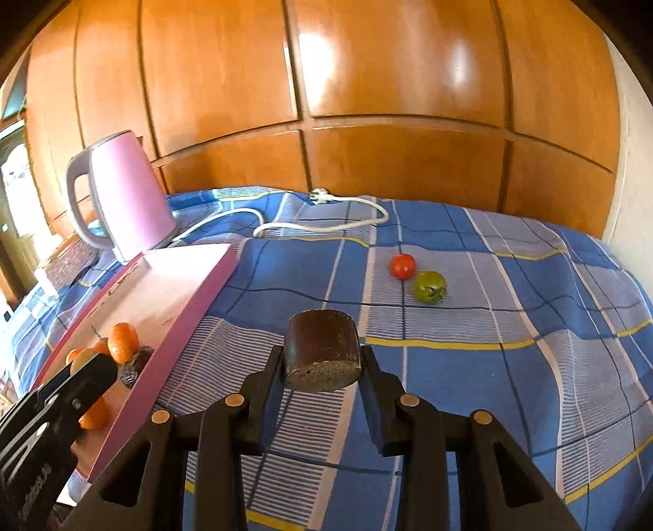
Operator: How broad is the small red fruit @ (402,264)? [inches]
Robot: Something like 1.2 in.
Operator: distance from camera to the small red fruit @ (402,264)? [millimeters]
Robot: Roughly 258 mm.
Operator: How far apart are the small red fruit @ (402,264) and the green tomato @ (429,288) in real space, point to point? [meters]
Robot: About 0.050 m.
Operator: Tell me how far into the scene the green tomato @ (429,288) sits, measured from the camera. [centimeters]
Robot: Depth: 21.7 cm.
